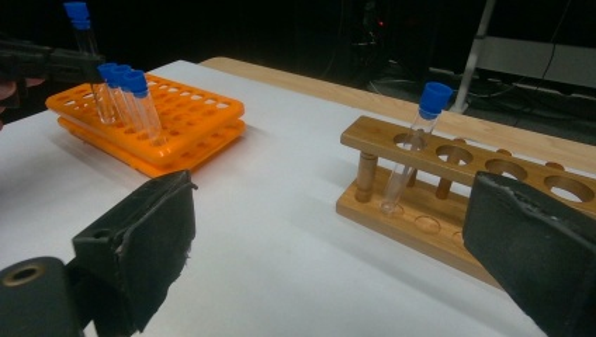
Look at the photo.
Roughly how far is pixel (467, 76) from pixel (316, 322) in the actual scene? Roughly 64.1 inches.
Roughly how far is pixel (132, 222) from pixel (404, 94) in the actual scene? Roughly 76.3 inches.
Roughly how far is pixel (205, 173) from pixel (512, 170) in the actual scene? Roughly 10.8 inches.
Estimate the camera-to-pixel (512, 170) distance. Approximately 7.5 inches.
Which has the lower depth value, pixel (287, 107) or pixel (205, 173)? Pixel (205, 173), by the look of it.
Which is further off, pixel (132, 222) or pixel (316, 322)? Pixel (316, 322), by depth.
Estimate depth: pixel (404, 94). Around 71.7 inches.
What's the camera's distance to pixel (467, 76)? Approximately 58.7 inches.
